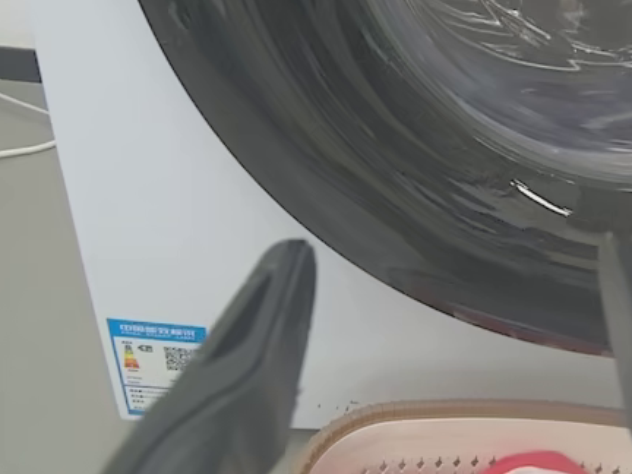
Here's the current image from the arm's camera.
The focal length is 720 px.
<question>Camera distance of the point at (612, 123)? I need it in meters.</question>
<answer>0.410</answer>
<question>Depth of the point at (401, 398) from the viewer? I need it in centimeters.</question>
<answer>58.0</answer>
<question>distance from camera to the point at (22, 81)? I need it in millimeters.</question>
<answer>1144</answer>
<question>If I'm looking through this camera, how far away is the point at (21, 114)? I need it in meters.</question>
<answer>1.084</answer>
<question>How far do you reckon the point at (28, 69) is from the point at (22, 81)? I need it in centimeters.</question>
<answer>1.9</answer>
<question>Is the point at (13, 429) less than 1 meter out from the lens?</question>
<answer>Yes</answer>
